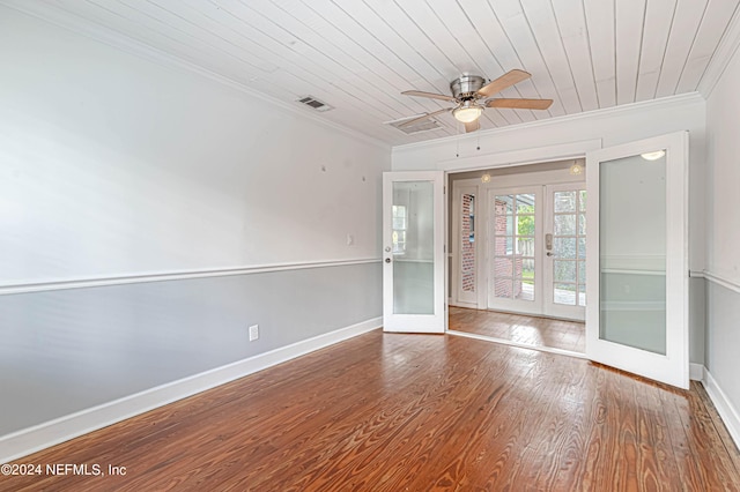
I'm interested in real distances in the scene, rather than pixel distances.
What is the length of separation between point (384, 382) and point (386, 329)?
5.15 ft

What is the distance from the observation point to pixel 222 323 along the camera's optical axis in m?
2.86

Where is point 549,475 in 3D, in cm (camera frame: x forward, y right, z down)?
(175, 90, 115)

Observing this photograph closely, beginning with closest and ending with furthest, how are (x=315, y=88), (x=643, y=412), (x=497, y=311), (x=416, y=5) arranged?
(x=416, y=5) < (x=643, y=412) < (x=315, y=88) < (x=497, y=311)

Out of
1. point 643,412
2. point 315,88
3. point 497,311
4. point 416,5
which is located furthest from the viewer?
point 497,311

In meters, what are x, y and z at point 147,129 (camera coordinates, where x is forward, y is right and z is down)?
(2.39, -1.52, -0.79)

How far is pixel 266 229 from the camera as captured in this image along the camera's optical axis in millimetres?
3193

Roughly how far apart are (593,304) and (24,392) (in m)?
4.25

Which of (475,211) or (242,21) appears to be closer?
(242,21)

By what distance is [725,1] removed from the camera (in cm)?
186

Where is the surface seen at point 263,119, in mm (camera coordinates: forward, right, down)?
(3156, -966, -1144)

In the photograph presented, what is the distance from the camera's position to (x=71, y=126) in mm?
2059

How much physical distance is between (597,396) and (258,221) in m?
3.05

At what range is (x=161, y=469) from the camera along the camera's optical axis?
71.4 inches

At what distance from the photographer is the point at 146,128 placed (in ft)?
7.81

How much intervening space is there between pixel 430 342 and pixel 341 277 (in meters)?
1.26

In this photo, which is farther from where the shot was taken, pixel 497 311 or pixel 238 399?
pixel 497 311

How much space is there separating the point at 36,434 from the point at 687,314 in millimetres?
4423

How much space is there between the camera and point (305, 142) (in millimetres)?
3590

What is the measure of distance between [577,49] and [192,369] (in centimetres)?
356

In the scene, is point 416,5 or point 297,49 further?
point 297,49

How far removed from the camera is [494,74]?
106 inches

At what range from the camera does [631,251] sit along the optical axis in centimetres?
313
